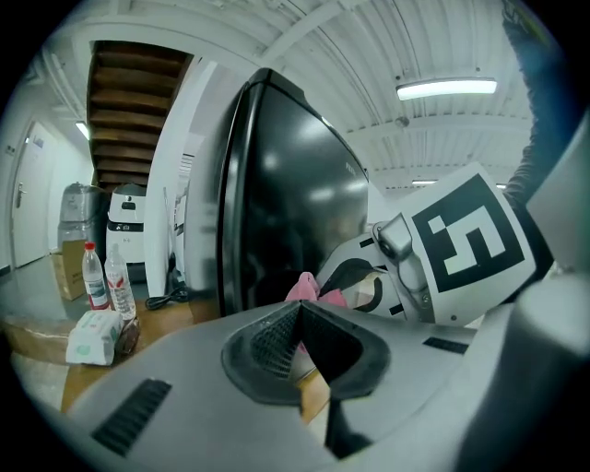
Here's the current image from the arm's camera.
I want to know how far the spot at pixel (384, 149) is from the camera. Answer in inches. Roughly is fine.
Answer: 101 in.
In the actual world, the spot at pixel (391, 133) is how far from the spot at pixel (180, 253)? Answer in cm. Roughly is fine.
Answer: 337 cm.
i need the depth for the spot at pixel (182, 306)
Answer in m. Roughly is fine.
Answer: 0.36 m.
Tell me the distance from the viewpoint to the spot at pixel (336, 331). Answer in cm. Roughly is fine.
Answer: 7 cm.
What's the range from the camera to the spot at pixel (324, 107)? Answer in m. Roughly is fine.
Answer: 1.63 m.
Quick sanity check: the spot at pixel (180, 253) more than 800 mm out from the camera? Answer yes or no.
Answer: Yes.
